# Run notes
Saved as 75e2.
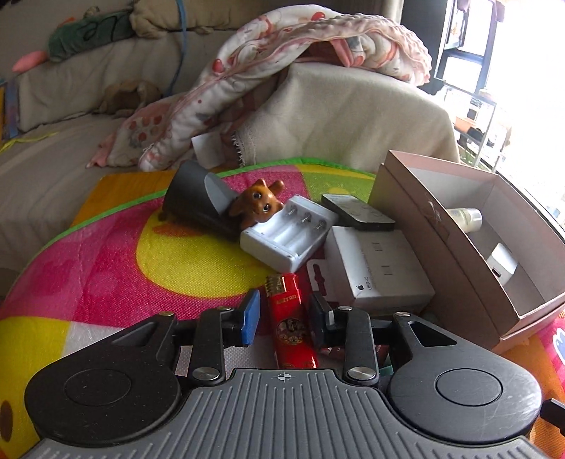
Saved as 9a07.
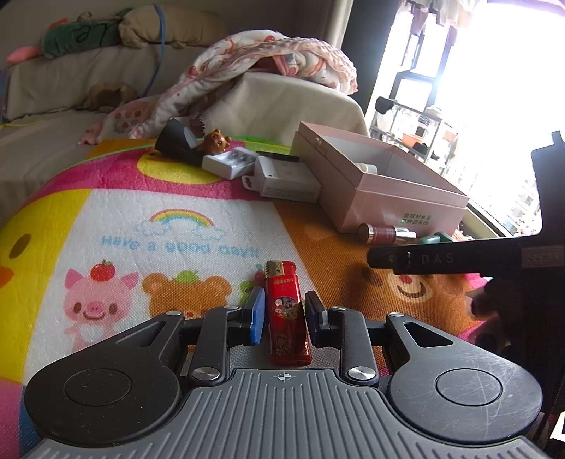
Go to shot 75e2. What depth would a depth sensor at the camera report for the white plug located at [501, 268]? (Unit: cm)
19.5 centimeters

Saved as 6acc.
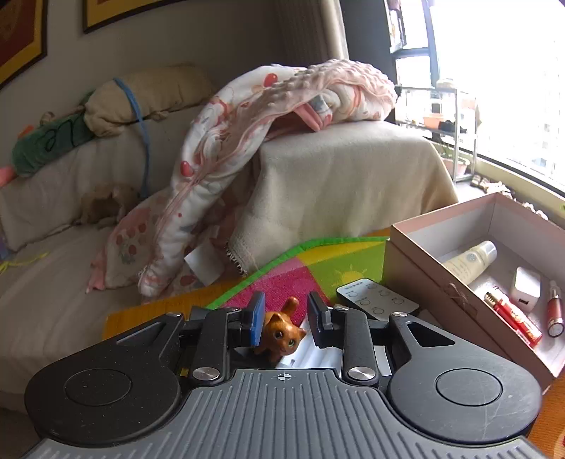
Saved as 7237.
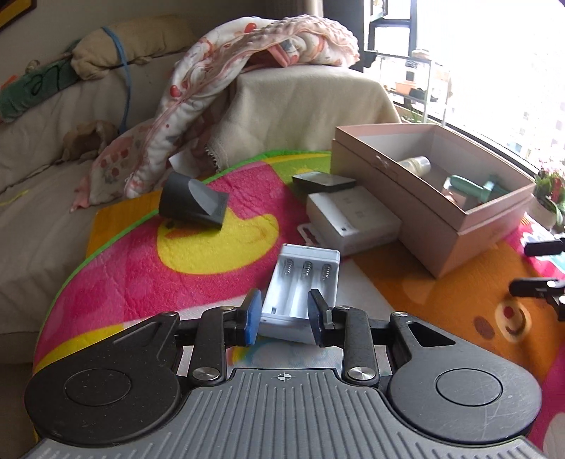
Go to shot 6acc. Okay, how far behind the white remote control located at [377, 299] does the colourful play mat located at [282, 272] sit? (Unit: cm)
8.0 centimeters

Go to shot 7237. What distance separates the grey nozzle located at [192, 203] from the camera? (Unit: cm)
24.6 centimeters

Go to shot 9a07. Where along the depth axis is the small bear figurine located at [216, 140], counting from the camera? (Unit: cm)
31.0 centimeters

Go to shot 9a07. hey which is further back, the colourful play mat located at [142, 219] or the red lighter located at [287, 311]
The colourful play mat

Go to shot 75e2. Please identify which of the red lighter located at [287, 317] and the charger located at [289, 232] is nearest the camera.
The red lighter

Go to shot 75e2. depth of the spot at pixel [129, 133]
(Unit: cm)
46.6 centimeters

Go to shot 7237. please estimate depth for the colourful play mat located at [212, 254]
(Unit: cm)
22.8 centimeters

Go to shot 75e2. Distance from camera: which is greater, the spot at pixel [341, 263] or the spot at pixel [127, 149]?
The spot at pixel [127, 149]

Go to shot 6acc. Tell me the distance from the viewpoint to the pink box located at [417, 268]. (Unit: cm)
19.9 centimeters

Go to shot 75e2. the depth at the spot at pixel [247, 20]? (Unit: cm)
67.4 centimeters

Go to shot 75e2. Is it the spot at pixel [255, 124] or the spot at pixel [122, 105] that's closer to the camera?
The spot at pixel [255, 124]

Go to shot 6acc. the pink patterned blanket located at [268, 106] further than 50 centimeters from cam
No

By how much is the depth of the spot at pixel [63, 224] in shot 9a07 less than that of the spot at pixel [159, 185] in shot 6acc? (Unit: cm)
65.0 centimeters

